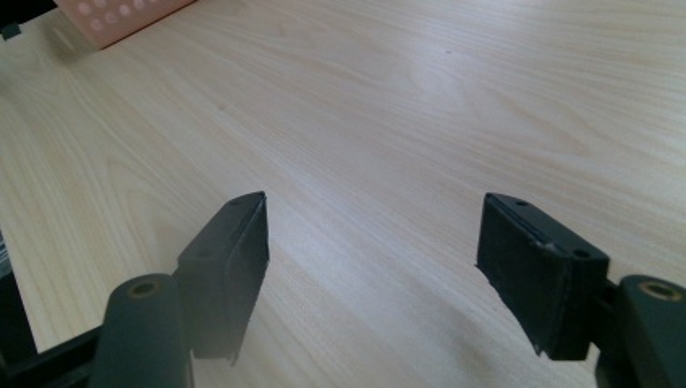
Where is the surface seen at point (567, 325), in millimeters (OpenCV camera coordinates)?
(45, 27, 70)

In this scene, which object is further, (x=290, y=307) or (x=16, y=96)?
(x=16, y=96)

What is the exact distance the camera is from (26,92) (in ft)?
1.071

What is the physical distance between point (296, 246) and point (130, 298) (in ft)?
0.347

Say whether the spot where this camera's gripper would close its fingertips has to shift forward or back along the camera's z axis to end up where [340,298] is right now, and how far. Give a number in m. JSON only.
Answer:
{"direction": "forward", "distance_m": 0.035}

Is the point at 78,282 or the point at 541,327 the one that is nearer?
the point at 541,327

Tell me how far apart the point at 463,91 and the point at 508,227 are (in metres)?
0.149

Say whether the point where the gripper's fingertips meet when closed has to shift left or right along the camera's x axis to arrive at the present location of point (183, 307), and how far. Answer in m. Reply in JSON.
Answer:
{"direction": "left", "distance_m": 0.040}

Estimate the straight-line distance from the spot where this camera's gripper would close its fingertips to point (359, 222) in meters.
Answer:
0.057

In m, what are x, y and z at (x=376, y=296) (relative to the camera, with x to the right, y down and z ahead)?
(0.014, 0.043, 0.145)

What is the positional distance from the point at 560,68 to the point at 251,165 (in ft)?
0.633

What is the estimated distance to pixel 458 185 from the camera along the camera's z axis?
17.1 centimetres

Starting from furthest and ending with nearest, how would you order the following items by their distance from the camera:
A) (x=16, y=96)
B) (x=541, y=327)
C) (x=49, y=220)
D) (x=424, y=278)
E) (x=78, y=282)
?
(x=16, y=96) → (x=49, y=220) → (x=78, y=282) → (x=424, y=278) → (x=541, y=327)

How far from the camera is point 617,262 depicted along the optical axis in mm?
135

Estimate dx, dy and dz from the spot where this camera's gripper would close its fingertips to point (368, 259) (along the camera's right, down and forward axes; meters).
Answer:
(0.003, 0.023, 0.044)

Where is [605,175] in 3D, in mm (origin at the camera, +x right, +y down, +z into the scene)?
(120, -8, 159)

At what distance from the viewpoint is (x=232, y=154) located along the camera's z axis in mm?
216

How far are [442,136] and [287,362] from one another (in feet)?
0.446

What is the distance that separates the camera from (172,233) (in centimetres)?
18.7

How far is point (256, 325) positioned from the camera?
147mm

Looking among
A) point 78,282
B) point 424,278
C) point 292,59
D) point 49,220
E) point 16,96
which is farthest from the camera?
point 16,96

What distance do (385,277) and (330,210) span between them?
0.045 metres

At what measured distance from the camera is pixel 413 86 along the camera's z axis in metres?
0.224

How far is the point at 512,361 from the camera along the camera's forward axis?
0.122 m

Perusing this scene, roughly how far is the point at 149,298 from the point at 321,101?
7.45 inches

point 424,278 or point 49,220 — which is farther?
point 49,220

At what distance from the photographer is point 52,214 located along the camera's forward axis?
0.706 feet
